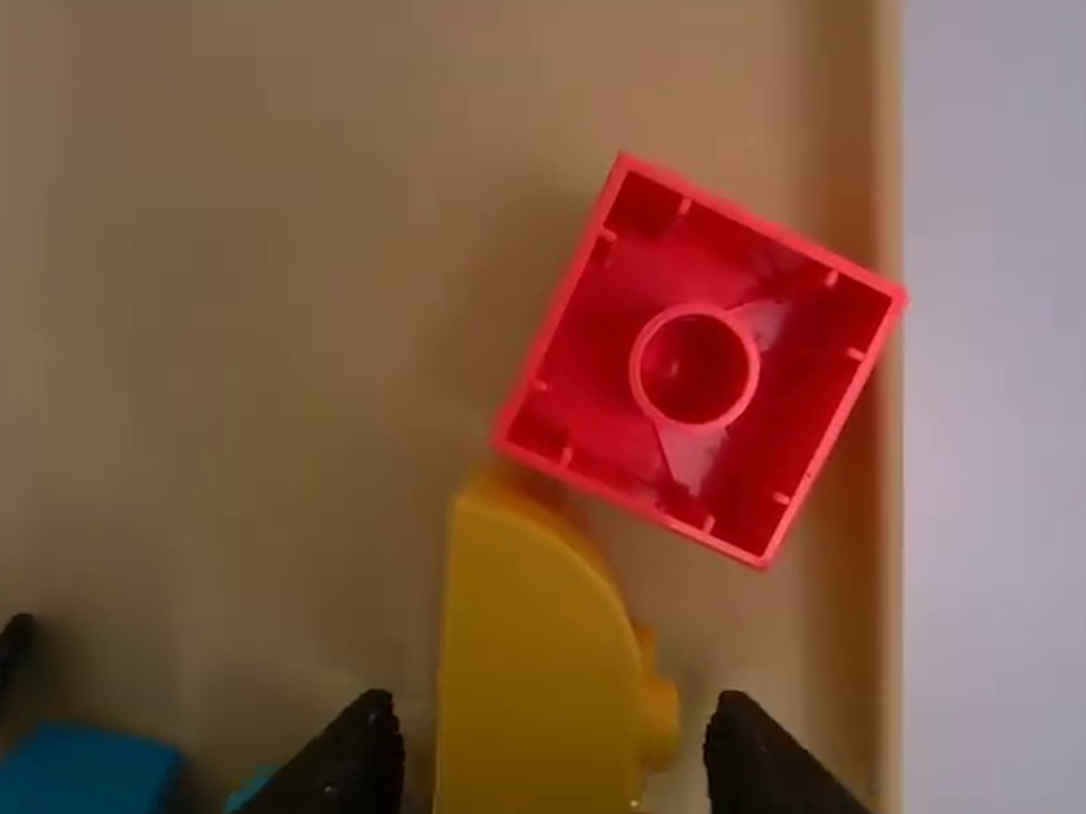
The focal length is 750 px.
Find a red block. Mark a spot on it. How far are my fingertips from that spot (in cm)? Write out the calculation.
Where the fingertips would meet: pixel (551, 734), depth ≈ 9.5 cm
Red block: pixel (705, 354), depth ≈ 8.3 cm
Ahead = object depth - fingertip depth = 8.3 - 9.5 = -1.2 cm
Right of the fingertips ≈ 1.7 cm
Down from the fingertips ≈ -4.6 cm
Straight-line distance = sqrt(ahead^2 + right^2 + down^2) = sqrt((-1.2)^2 + 1.7^2 + (-4.6)^2) = 5.0 cm
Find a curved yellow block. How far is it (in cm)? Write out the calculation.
Pixel: (555, 705)
Opposite edges: (440, 694), (674, 704)
Apparent size = sqrt((674 - 440)^2 + (704 - 694)^2) = 234 px
Physical size ≈ 2.3 cm
Distance from the camera = focal length * physical size / apparent size = 750 * 2.3 / 234 = 7.4 cm
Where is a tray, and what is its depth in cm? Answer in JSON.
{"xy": [252, 239], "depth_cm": 9.6}
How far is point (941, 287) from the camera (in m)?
0.10
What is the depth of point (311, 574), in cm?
10.3
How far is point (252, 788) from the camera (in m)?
0.10
